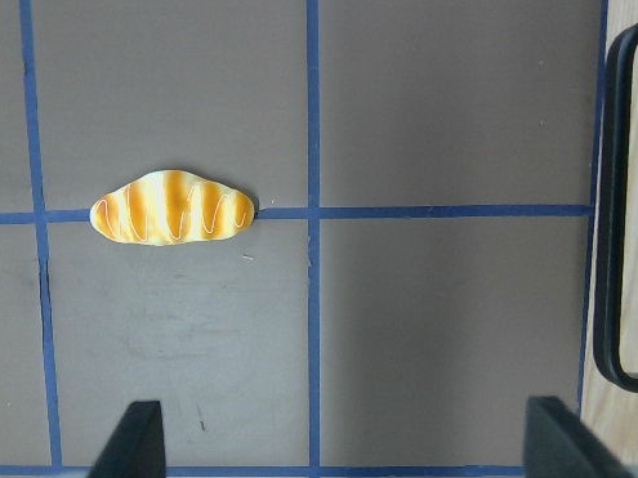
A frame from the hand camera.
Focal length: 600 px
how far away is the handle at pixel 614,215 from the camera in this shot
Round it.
About 14 inches
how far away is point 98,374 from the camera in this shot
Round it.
About 21 inches
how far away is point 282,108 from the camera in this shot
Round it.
About 20 inches
